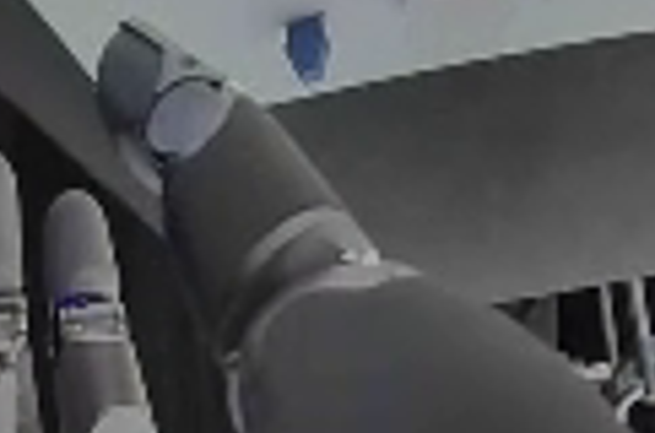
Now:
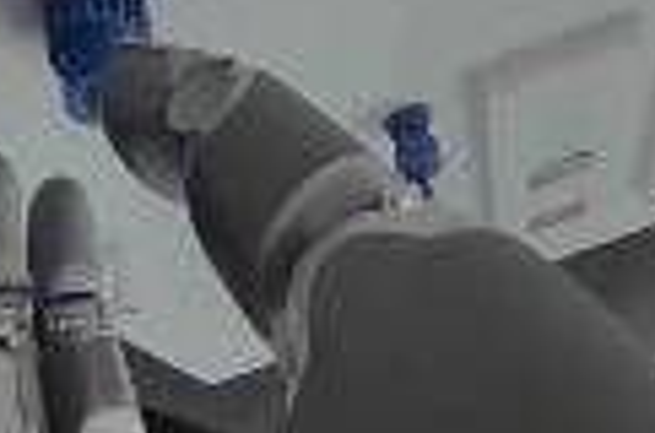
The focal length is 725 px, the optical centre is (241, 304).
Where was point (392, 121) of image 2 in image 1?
out of view
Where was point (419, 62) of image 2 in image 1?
out of view
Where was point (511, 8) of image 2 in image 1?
out of view
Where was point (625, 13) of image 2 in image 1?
out of view
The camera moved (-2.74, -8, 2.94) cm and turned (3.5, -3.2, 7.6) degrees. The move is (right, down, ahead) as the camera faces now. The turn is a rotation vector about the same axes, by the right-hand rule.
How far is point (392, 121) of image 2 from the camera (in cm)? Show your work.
Same point in image 1: out of view, so can't triangulate
Depth ≈ 20.2 cm
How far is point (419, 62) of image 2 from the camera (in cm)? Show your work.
Same point in image 1: out of view, so can't triangulate
Depth ≈ 18.3 cm
